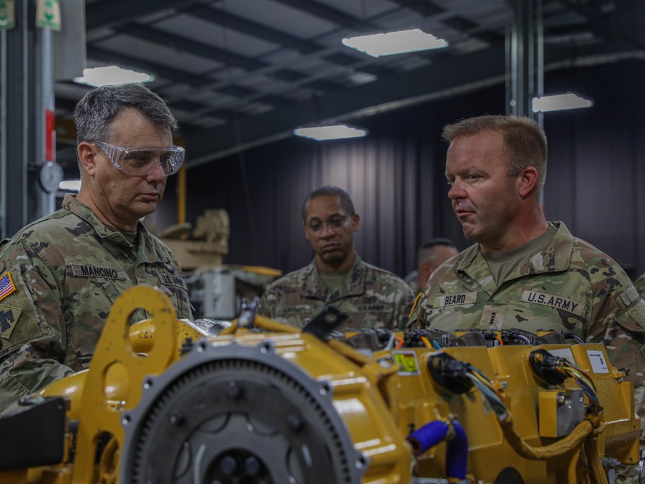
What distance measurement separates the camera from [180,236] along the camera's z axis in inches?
393

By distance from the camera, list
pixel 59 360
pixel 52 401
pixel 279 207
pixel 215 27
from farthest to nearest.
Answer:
pixel 279 207, pixel 215 27, pixel 59 360, pixel 52 401

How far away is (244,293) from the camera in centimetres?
956

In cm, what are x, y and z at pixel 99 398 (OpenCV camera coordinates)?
(-36, 25, 129)

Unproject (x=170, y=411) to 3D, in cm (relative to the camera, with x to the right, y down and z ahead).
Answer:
(-21, 23, 109)

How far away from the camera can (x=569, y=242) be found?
89.5 inches

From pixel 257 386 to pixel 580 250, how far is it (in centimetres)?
146

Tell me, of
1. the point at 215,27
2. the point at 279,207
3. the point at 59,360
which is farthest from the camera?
the point at 279,207

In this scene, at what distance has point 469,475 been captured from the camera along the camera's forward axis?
1.25m

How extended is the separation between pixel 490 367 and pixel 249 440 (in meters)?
0.56

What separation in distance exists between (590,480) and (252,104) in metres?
12.8

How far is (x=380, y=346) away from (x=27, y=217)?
3620mm

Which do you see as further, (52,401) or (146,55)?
(146,55)

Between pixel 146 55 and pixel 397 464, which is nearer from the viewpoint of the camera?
pixel 397 464

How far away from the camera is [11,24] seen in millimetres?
4484

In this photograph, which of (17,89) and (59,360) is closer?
(59,360)

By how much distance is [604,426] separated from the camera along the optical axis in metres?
1.63

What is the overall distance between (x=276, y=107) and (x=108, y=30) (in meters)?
4.50

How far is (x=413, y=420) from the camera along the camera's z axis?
1180 mm

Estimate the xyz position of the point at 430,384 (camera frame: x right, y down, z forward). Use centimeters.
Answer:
(17, 22, 124)

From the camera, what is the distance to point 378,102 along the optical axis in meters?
12.4

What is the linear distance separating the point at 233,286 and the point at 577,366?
7.67m

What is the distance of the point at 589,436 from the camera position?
157 cm
